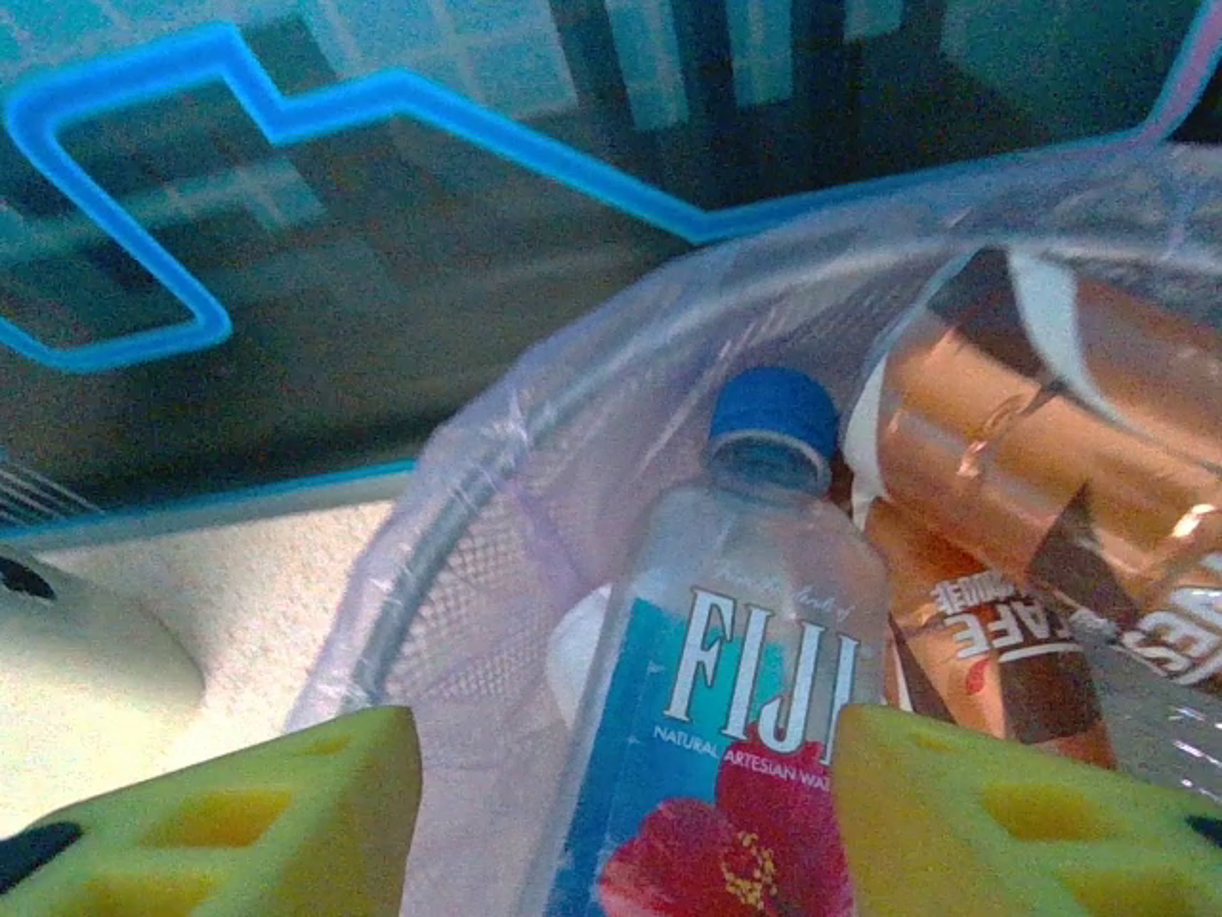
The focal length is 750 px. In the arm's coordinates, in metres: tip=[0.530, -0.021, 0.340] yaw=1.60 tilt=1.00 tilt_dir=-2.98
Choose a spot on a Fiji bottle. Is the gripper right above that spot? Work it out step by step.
Fiji bottle: at (755, 690)
Spot straight below the gripper: (671, 781)
Gap right in the image: about 0.014 m
Gap up in the image: about 0.015 m
Image right, in the arm's axes = (cos(yaw), sin(yaw)) = (cos(1.60), sin(1.60)) = (-0.029, 1.000)
Image up, in the arm's axes = (-sin(yaw), cos(yaw)) = (-1.000, -0.029)
Move = gap right * image right + gap up * image up = 0.014 * (-0.029, 1.000) + 0.015 * (-1.000, -0.029) = (-0.015, 0.014) m
New position = tip + move = (0.530, -0.021) + (-0.015, 0.014) = (0.515, -0.007) m
Distance to move = sqrt((-0.015)^2 + 0.014^2) = 0.021 m
Lined up (within 0.02 m)? 0.021 >= 0.02, so no
